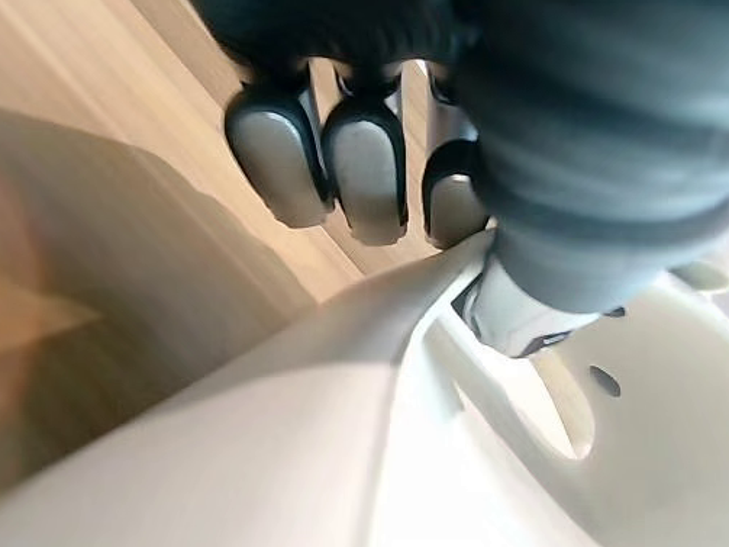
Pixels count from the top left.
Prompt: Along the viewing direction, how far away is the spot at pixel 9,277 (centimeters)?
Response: 9.1

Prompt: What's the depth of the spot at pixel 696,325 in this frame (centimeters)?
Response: 12.3

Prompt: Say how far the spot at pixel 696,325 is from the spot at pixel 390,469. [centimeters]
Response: 9.9

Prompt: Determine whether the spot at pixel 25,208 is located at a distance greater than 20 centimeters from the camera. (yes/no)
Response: no

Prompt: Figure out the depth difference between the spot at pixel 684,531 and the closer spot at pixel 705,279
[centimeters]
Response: 2.9

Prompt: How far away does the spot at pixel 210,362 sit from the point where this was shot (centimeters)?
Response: 11.4

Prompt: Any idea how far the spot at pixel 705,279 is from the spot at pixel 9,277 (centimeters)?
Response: 16.9

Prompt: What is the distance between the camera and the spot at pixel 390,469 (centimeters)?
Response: 10.9

